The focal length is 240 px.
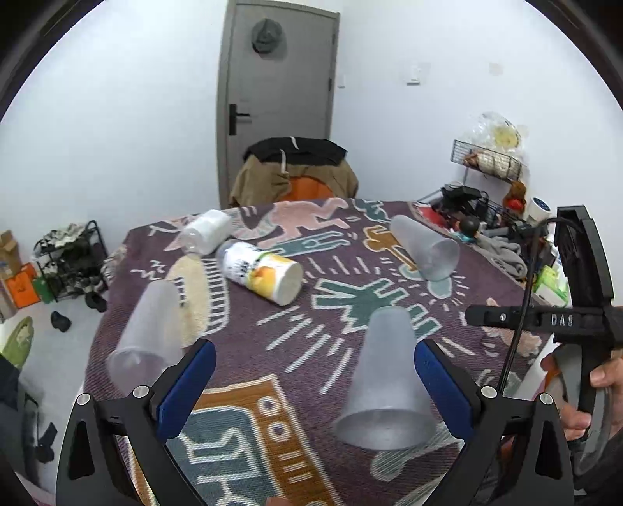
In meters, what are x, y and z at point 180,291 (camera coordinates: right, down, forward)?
(-0.210, 0.034, 0.338)

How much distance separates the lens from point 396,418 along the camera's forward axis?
20.4 cm

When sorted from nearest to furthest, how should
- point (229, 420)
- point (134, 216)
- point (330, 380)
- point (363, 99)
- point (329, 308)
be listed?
point (229, 420)
point (330, 380)
point (329, 308)
point (363, 99)
point (134, 216)

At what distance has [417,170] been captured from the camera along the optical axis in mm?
1091

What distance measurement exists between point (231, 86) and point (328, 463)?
1861 mm

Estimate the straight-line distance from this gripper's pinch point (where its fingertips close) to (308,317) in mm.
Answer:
193

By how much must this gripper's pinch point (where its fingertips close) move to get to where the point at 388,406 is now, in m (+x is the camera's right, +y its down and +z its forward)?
(0.052, 0.059, 0.011)

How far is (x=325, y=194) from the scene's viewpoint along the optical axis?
115.5 centimetres

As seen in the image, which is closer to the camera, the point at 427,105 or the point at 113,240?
the point at 427,105

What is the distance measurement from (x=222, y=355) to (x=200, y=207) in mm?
1657

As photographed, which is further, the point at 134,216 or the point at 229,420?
the point at 134,216

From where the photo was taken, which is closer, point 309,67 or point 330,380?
point 330,380

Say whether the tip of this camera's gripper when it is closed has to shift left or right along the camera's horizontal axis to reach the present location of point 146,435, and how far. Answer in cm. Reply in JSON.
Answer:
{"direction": "left", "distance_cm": 4.7}

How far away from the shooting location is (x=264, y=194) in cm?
108.6

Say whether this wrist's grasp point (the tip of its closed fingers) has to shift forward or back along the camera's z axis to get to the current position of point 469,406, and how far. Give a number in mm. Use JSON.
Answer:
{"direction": "back", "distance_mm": 72}

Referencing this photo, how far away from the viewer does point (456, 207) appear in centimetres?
65.3

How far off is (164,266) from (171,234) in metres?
0.104

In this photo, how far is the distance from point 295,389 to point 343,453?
0.282ft

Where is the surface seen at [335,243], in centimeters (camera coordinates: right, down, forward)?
(4.5, -5.6, 50.0)

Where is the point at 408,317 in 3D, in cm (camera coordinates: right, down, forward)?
(11.1, 5.5, 26.1)

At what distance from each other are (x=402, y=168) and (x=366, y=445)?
1319 millimetres

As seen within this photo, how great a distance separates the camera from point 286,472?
15.5cm

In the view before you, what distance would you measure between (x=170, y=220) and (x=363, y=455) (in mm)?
551

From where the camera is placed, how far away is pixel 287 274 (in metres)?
0.311

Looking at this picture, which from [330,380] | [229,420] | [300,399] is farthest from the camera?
[330,380]

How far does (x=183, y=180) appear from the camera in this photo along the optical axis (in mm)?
1450

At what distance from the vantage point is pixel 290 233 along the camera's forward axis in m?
0.525
